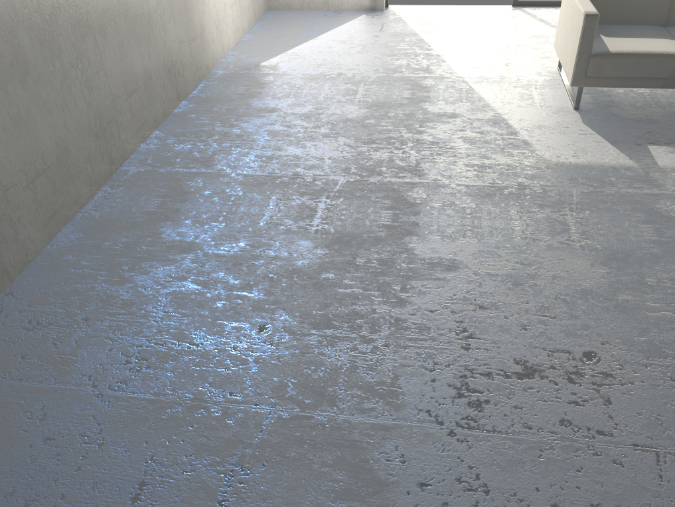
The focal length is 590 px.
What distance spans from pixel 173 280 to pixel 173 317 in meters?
0.24

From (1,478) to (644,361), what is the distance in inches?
84.1

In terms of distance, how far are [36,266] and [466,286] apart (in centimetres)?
190

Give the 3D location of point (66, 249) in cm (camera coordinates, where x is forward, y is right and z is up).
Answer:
(275, -127, 2)

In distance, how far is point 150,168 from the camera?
3363 millimetres

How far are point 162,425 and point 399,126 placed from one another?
2427 millimetres

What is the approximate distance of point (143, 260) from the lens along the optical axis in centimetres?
265

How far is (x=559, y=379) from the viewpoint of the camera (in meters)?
2.01

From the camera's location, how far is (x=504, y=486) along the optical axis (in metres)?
1.70

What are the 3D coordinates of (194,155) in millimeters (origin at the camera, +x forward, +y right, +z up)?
(3479, -847, 580)

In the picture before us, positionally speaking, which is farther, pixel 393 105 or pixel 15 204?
pixel 393 105

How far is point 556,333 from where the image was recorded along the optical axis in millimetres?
2191

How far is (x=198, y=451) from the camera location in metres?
1.84

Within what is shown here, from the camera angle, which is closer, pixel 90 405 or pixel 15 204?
pixel 90 405

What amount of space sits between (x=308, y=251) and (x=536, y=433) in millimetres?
1251

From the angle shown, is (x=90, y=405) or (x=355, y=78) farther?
(x=355, y=78)

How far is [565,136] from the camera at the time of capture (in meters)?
3.49

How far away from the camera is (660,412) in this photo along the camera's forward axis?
1889mm

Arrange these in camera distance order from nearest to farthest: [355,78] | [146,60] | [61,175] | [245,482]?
[245,482], [61,175], [146,60], [355,78]

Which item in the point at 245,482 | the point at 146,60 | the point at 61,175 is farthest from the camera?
the point at 146,60

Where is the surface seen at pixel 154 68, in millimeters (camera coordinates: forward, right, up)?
(3723, -1154, 1171)

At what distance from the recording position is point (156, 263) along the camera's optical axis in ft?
8.64

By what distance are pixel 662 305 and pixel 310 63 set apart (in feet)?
10.8
